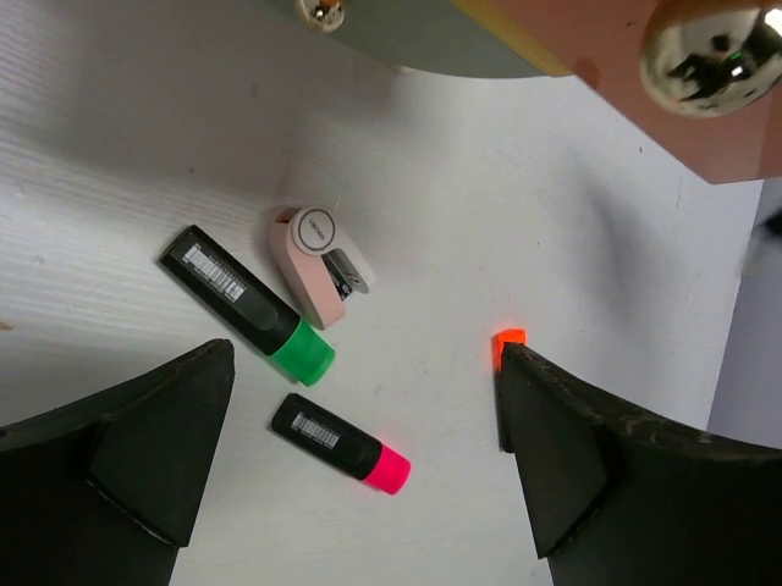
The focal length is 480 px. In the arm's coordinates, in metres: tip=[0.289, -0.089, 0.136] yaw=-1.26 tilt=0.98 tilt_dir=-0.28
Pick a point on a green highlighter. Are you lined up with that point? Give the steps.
Green highlighter: at (244, 305)
Spot straight below the gripper: (231, 310)
Offset right in the picture ≈ 0.006 m
Offset up in the picture ≈ 0.002 m
Picture right, in the arm's axes = (cos(yaw), sin(yaw)) = (cos(-1.26), sin(-1.26)) = (0.306, -0.952)
Picture up, in the arm's axes = (-sin(yaw), cos(yaw)) = (0.952, 0.306)
Move = offset right × picture right + offset up × picture up = 0.006 × (0.306, -0.952) + 0.002 × (0.952, 0.306) = (0.004, -0.005) m
Goal = tip + move = (0.289, -0.089) + (0.004, -0.005) = (0.293, -0.094) m
Distance to move = √(0.004² + (-0.005)²) = 0.006 m
Lined up (within 0.02 m)? 0.006 < 0.02, so yes
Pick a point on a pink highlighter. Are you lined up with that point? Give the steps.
Pink highlighter: at (339, 443)
Spot straight below the gripper: (231, 310)
Offset right in the picture ≈ 0.062 m
Offset up in the picture ≈ -0.086 m
Picture right, in the arm's axes = (cos(yaw), sin(yaw)) = (cos(-1.26), sin(-1.26)) = (0.306, -0.952)
Picture up, in the arm's axes = (-sin(yaw), cos(yaw)) = (0.952, 0.306)
Move = offset right × picture right + offset up × picture up = 0.062 × (0.306, -0.952) + (-0.086) × (0.952, 0.306) = (-0.063, -0.085) m
Goal = tip + move = (0.289, -0.089) + (-0.063, -0.085) = (0.226, -0.174) m
Distance to move = √((-0.063)² + (-0.085)²) = 0.106 m
Lined up (within 0.02 m)? 0.106 ≥ 0.02, so no
